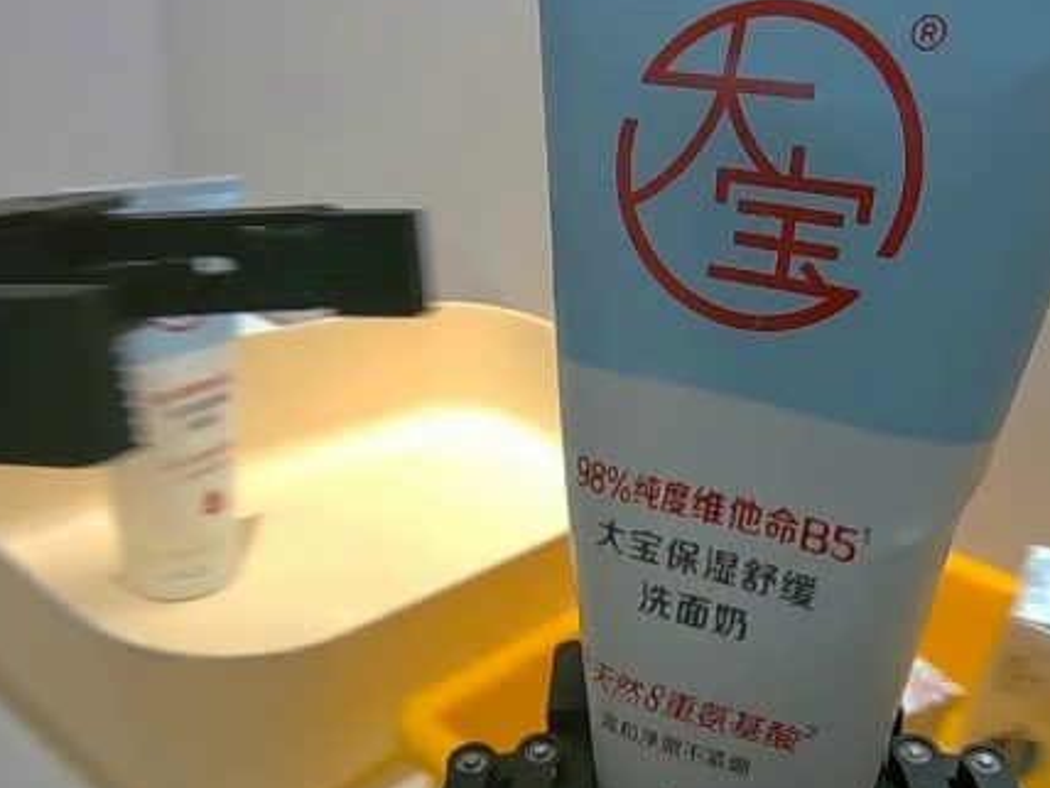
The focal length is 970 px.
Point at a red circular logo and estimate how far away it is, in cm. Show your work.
Location: (796, 204)
Endpoints: (616, 164), (923, 164)
Size in pixels = 923 - 616 = 307 px
Real size ≈ 3.6 cm
Depth = focal length * real size / size in pixels = 970 * 3.6 / 307 = 11.4 cm
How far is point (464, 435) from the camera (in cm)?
61.5
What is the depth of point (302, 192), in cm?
71.1
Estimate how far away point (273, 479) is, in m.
0.53
